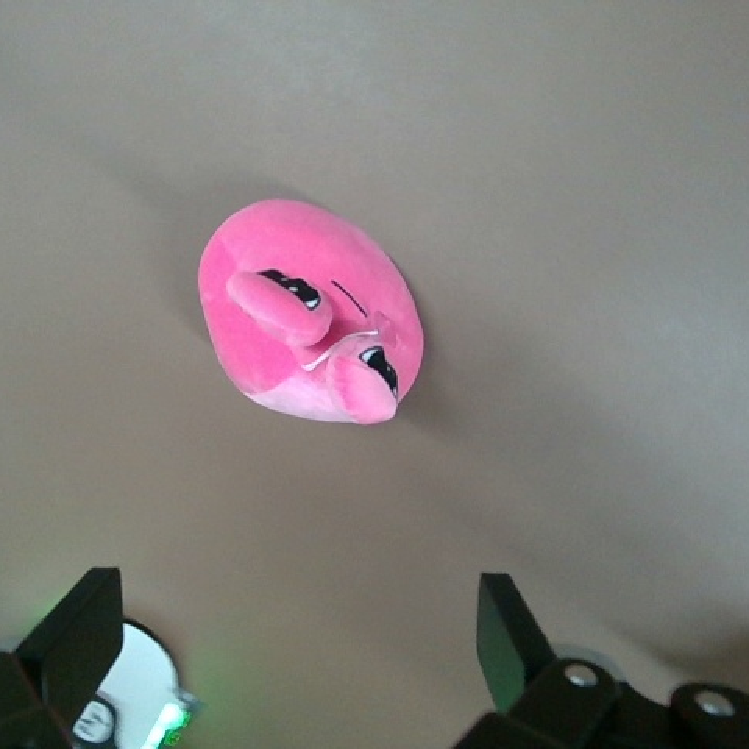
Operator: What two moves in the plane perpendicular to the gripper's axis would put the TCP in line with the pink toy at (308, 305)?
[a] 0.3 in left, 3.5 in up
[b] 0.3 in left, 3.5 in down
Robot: a
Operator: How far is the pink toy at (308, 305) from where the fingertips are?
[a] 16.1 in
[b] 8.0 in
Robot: b
